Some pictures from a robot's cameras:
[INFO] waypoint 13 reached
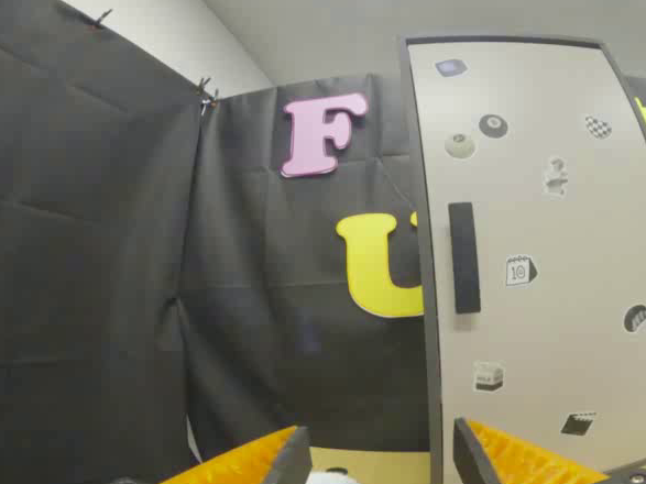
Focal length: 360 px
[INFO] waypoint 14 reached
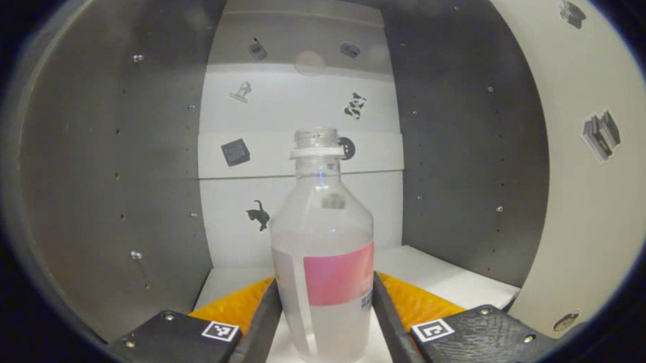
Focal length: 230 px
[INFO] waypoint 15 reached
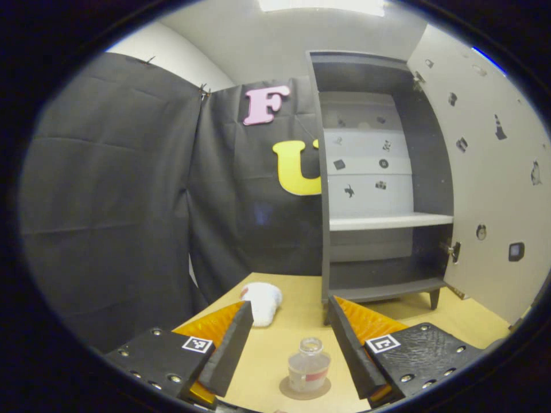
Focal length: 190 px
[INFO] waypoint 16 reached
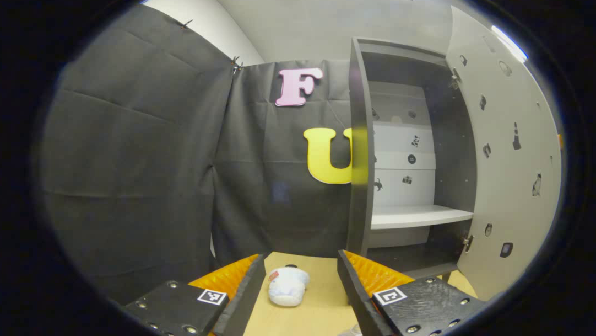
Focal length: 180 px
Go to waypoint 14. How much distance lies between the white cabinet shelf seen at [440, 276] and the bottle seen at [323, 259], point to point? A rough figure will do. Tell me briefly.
Close to 10 inches.

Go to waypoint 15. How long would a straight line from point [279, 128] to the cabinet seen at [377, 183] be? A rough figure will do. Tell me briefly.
25 inches

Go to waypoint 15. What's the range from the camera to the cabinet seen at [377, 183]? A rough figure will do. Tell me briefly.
It's about 25 inches away.

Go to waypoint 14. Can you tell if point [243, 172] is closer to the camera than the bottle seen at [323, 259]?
no

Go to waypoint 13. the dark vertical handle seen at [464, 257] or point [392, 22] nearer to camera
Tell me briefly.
Going with the dark vertical handle seen at [464, 257].

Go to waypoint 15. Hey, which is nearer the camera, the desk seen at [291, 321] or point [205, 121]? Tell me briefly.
It's the desk seen at [291, 321].

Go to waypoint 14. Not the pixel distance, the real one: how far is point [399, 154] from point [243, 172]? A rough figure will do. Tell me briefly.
~11 inches

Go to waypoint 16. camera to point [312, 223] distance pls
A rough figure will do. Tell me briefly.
35 inches.

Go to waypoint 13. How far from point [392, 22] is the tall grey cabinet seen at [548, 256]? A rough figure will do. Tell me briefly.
They're about 103 inches apart.

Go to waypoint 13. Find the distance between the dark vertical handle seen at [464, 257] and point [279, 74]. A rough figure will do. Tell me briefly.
125 inches or so.

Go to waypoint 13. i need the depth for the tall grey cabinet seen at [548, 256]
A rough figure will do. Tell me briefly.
15 inches or so.

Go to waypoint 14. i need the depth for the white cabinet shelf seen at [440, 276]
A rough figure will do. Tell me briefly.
The depth is 11 inches.

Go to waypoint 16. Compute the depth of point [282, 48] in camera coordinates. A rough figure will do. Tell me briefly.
About 87 inches from the camera.

